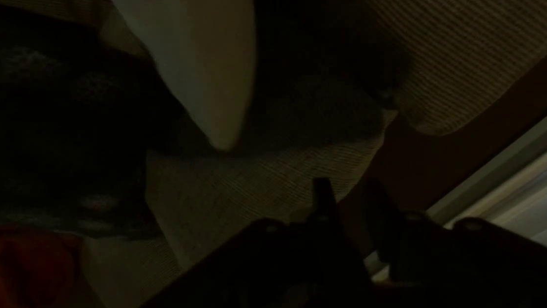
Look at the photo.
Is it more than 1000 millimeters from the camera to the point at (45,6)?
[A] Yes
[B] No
[B] No
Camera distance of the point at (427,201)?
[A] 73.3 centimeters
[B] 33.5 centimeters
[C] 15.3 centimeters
[A] 73.3 centimeters
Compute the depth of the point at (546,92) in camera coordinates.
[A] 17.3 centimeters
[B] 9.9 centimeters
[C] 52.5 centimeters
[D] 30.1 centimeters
[C] 52.5 centimeters
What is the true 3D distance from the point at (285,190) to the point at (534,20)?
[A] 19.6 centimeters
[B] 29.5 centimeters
[B] 29.5 centimeters
